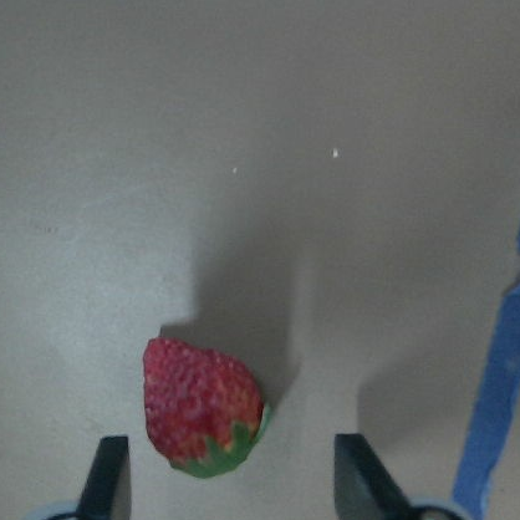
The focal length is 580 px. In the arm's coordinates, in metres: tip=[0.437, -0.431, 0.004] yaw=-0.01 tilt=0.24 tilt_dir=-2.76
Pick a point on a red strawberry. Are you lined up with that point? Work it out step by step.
Red strawberry: at (205, 412)
Spot straight below the gripper: (231, 467)
Error right in the image ~ -0.004 m
Error up in the image ~ 0.021 m
Image right, in the arm's axes = (cos(yaw), sin(yaw)) = (cos(-0.01), sin(-0.01)) = (1.000, -0.010)
Image up, in the arm's axes = (-sin(yaw), cos(yaw)) = (0.010, 1.000)
Move = error right * image right + error up * image up = -0.004 * (1.000, -0.010) + 0.021 * (0.010, 1.000) = (-0.004, 0.021) m
Target = tip + move = (0.437, -0.431) + (-0.004, 0.021) = (0.433, -0.410) m
Length of the move = sqrt((-0.004)**2 + 0.021**2) = 0.021 m
Lined up (within 0.02 m)? 0.021 >= 0.02, so no
